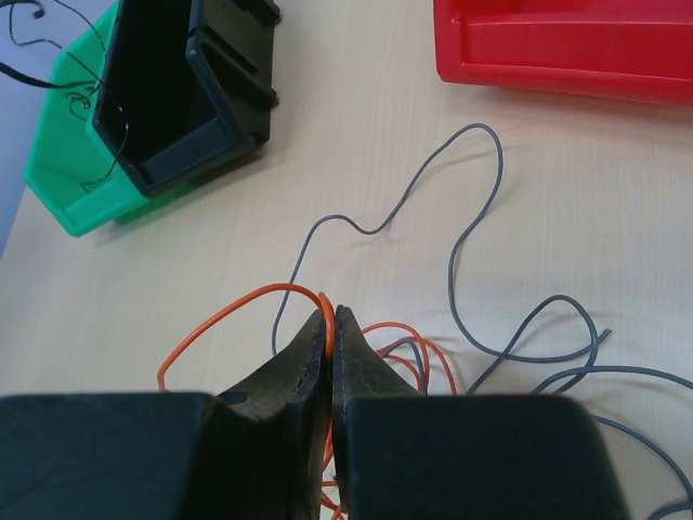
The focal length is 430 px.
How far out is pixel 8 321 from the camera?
520 millimetres

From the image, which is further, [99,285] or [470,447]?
[99,285]

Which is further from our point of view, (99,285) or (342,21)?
(99,285)

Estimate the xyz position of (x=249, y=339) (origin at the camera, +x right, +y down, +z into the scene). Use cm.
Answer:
(-6.3, 4.9, 27.3)

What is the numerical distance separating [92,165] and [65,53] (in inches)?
4.25

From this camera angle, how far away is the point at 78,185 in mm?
426

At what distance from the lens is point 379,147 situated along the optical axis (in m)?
0.256

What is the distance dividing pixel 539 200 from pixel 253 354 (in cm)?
18.4

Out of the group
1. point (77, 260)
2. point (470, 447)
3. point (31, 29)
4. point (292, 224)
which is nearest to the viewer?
point (470, 447)

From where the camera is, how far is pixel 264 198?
0.304 meters

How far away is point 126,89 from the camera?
0.357 m

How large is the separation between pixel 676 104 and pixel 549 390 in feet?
0.376

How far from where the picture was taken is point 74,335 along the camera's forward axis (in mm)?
412

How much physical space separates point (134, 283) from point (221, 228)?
0.112m

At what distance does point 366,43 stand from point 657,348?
24.7 cm

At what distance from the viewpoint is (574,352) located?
168 millimetres

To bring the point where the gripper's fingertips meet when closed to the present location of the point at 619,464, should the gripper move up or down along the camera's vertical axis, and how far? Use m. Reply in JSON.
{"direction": "down", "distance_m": 0.052}

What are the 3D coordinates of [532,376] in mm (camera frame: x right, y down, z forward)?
(75, 46, 174)

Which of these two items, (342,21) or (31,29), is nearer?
(342,21)

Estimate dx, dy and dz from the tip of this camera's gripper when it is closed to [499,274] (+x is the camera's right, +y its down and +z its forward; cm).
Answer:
(7.4, -1.4, 4.4)

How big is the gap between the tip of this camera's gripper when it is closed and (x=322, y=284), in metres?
0.103

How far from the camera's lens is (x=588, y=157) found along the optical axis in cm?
18.6

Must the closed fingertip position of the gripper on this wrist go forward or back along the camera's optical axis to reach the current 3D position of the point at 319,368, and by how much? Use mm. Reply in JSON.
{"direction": "back", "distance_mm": 56}

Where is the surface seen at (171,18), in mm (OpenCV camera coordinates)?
(-158, -217, 377)

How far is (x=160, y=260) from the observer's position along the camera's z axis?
360 mm

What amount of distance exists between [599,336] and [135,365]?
0.321 metres

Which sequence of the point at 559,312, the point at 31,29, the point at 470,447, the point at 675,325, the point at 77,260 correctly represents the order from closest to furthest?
the point at 470,447 < the point at 675,325 < the point at 559,312 < the point at 77,260 < the point at 31,29
